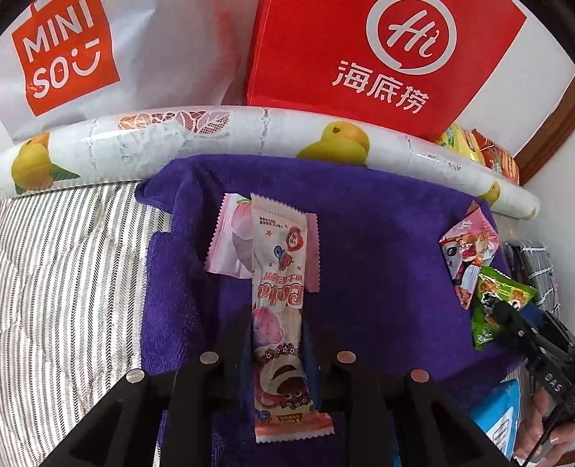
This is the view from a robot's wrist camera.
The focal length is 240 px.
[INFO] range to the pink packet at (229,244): 14 centimetres.
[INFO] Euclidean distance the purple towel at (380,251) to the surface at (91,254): 23 centimetres.
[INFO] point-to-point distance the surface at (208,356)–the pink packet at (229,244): 8 centimetres.
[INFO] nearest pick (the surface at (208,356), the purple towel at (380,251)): The surface at (208,356).
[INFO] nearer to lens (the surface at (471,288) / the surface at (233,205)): The surface at (233,205).
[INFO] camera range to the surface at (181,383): 6 centimetres.
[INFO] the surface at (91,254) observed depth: 13 centimetres.
